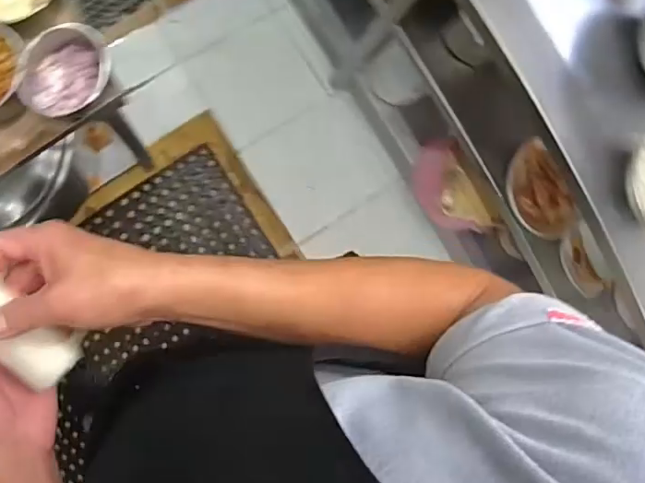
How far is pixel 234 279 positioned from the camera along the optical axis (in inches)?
15.32

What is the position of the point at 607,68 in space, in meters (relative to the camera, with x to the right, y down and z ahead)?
(0.450, -0.270, 0.791)

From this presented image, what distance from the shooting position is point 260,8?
151.0 centimetres

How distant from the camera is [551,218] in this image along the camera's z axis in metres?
1.12

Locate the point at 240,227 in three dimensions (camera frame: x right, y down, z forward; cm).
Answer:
(-22.1, -3.8, 153.5)

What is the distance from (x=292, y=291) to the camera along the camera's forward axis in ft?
1.30

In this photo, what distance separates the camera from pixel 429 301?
40.3cm

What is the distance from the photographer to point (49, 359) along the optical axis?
15.33 inches

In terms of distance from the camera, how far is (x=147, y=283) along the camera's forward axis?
0.37m

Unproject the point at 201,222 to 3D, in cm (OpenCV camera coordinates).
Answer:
(-33.1, -5.1, 153.8)

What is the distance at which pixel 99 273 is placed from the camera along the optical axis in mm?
357

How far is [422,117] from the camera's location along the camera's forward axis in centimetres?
144.1
